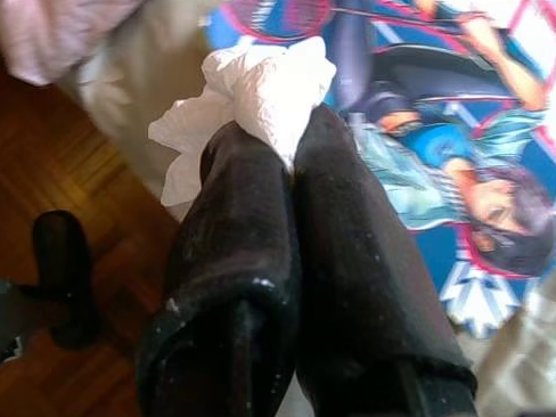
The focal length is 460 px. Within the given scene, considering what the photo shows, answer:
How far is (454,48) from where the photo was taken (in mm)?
227

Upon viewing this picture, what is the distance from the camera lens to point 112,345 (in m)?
0.786

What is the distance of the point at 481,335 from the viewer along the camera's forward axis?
236 mm

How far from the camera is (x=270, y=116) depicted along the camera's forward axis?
7.1cm

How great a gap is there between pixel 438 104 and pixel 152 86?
15.3 cm

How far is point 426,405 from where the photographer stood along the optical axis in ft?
0.213

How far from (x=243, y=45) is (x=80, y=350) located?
0.729 m

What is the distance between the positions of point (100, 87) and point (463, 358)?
24.9 cm

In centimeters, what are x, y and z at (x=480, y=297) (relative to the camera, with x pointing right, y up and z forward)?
(10.2, -4.5, 23.4)

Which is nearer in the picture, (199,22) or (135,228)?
(199,22)

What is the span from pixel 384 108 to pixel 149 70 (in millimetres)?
128

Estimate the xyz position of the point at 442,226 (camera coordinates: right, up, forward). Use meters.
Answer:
(0.083, -0.009, 0.232)

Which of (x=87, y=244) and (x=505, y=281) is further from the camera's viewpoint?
(x=87, y=244)

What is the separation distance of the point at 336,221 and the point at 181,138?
7.4 centimetres

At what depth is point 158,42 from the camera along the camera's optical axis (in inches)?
9.34

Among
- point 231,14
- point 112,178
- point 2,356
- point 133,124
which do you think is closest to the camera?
point 231,14

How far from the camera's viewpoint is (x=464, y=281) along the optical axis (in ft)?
0.767

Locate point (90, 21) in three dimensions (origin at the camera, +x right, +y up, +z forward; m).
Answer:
(-0.097, 0.097, 0.227)

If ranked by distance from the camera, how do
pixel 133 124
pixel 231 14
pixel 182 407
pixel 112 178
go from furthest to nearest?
pixel 112 178 → pixel 133 124 → pixel 231 14 → pixel 182 407

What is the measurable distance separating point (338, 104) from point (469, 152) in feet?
0.233

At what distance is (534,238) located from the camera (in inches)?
9.21

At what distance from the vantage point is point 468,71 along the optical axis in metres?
0.228

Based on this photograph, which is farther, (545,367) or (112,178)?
(112,178)
